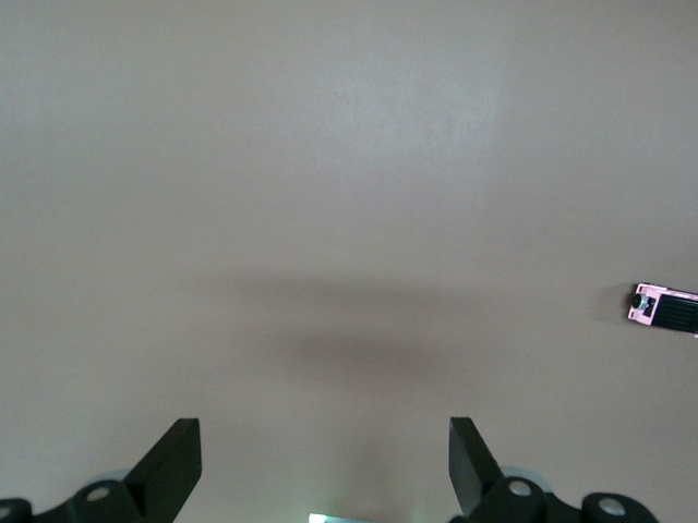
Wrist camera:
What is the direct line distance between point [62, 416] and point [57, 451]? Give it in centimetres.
Point [62, 416] and point [57, 451] are 6.4 centimetres apart.
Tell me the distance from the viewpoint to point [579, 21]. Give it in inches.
In camera coordinates, point [579, 21] has a depth of 20.0 inches.
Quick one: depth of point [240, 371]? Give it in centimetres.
Point [240, 371] appears at a camera distance of 62.4 centimetres.
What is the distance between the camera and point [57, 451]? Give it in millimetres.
The estimated depth of point [57, 451] from the camera is 673 millimetres.
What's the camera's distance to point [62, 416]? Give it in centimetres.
Seen from the camera, point [62, 416] lies at a depth of 66.0 centimetres.
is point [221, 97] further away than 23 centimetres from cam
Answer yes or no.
Yes
